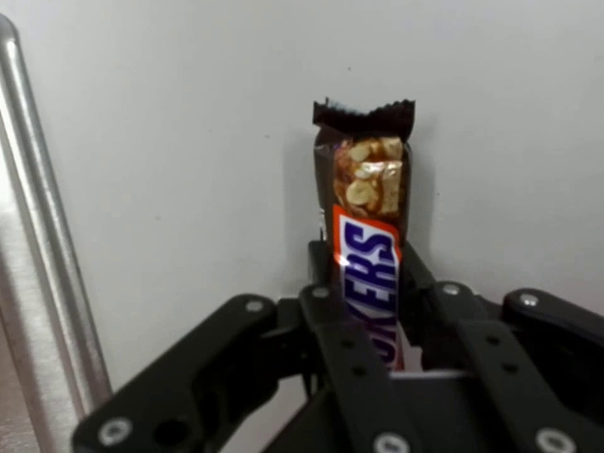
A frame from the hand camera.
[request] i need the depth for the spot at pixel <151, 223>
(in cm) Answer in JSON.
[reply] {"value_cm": 16.9}
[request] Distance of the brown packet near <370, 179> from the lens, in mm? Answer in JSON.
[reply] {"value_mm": 140}
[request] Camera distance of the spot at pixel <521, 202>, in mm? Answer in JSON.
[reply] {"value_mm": 175}
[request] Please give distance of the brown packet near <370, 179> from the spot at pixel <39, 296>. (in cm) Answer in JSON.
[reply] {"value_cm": 13.0}
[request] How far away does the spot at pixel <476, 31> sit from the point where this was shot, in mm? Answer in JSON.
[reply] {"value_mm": 161}
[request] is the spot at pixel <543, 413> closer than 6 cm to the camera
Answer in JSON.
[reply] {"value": false}
